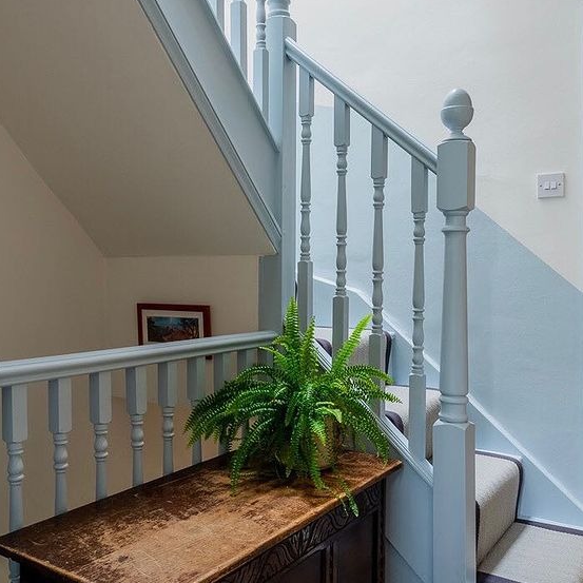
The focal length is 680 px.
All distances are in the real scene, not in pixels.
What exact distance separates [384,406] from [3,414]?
50.6 inches

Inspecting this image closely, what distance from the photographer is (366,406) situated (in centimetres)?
185

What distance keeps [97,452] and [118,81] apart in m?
1.02

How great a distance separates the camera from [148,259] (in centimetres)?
274

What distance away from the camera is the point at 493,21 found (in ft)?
8.81

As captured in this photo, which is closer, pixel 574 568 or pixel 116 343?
pixel 574 568

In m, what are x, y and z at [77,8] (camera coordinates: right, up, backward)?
(-0.55, 0.72, -1.70)

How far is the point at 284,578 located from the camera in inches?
58.9

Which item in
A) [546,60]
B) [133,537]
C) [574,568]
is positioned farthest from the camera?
[546,60]

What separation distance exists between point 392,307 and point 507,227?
0.53 metres

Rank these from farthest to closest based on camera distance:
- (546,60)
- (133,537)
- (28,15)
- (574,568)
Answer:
1. (546,60)
2. (574,568)
3. (28,15)
4. (133,537)

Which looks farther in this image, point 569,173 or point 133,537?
point 569,173

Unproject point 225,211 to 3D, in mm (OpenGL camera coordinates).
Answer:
(-222, 259, -2216)

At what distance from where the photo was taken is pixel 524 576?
6.89 feet

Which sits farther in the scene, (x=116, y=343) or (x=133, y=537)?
(x=116, y=343)

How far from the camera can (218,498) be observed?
1638mm

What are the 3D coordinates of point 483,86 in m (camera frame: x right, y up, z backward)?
(0.71, 0.77, -2.70)

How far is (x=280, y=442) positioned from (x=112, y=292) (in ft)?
4.53

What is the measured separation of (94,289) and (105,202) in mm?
461

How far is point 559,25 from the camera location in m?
2.57

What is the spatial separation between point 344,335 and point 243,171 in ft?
1.91

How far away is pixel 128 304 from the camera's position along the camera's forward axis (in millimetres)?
2800

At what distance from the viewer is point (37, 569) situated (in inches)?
49.5
